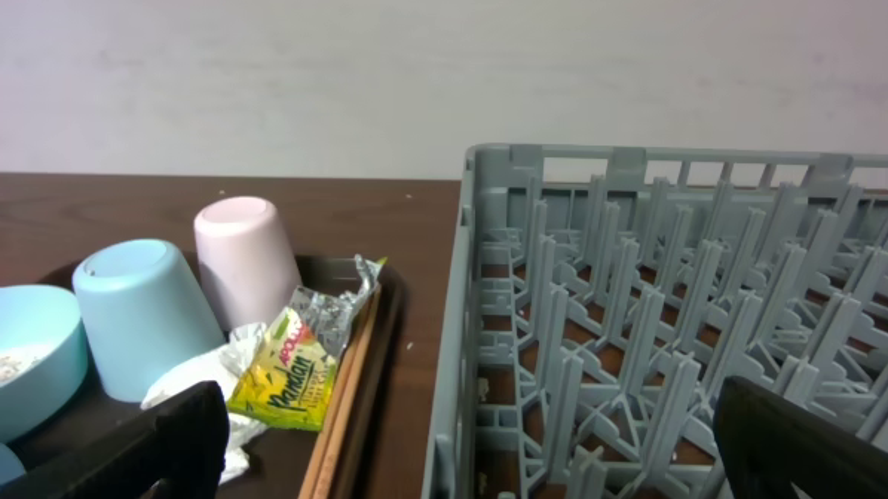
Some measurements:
Suppose the gripper grabbed at its current spot and missed the pale-blue round cup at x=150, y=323; from the camera's view, was the miss to the right or left of the pale-blue round cup? -> Right.
Say someone nudges the pale-blue round cup straight away from the middle of the picture. Would it slide right or left? -> Left.
